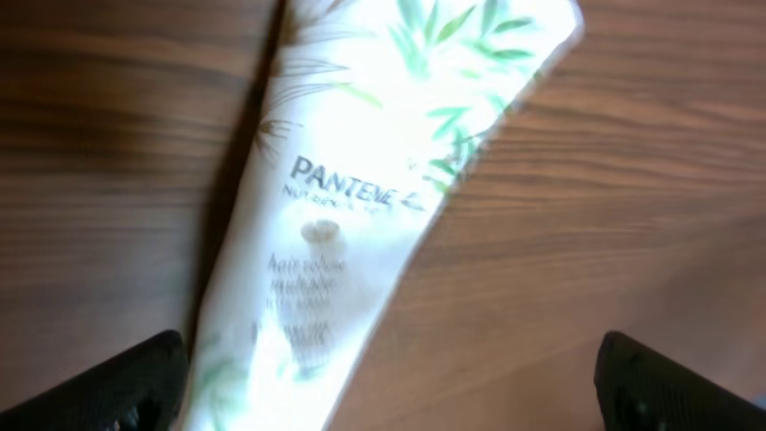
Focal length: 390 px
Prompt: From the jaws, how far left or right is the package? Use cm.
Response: 0.5 to the right

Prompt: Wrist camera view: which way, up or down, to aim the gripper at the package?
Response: up

